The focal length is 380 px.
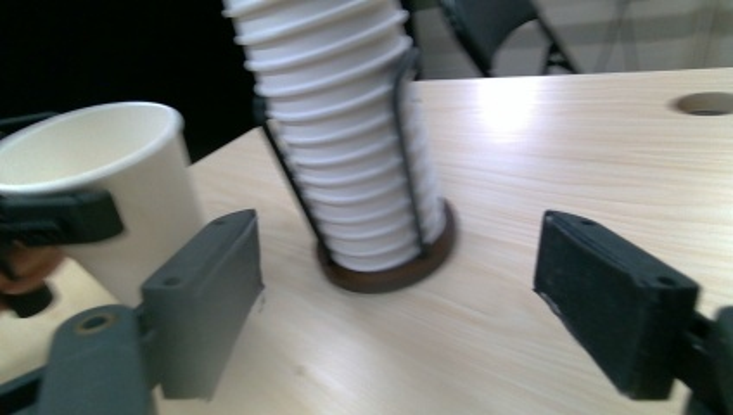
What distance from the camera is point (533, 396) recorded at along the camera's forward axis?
165 mm

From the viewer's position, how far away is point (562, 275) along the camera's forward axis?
0.088 metres

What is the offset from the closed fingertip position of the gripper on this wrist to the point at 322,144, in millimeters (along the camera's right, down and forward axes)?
(-31, -42, 84)

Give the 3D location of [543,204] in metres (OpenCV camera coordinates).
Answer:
(0.128, -0.002, 0.268)

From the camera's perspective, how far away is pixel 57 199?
0.490ft

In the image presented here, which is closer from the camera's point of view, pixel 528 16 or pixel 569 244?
pixel 569 244

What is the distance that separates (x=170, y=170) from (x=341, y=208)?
0.091 m

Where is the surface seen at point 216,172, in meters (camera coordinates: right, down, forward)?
(-0.196, -0.048, 0.495)

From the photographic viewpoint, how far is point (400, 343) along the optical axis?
8.13 inches

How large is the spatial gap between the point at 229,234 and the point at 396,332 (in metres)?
0.152

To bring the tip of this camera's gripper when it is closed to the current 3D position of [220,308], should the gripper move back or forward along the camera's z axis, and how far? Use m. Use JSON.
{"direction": "back", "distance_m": 0.037}

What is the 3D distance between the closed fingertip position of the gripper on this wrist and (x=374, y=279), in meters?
0.128

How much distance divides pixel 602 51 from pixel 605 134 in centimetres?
127.9

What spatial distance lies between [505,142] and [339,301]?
8.75 inches

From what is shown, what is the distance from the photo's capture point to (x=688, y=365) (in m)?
0.064

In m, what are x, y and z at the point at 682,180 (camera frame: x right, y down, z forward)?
(0.214, -0.019, 0.250)

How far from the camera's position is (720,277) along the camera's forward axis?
0.615 ft

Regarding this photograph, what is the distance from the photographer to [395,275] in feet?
0.765

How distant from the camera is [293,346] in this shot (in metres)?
0.224

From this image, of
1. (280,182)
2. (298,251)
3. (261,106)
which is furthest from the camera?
(280,182)

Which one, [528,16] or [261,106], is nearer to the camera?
[261,106]

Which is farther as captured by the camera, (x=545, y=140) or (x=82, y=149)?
(x=545, y=140)

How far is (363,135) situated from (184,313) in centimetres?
14.3

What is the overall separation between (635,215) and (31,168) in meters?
0.348

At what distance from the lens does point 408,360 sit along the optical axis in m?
0.197

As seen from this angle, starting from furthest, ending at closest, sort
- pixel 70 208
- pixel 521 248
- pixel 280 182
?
pixel 280 182 > pixel 521 248 > pixel 70 208

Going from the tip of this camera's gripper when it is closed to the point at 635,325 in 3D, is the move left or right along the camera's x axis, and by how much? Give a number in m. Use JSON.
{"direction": "right", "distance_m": 0.040}
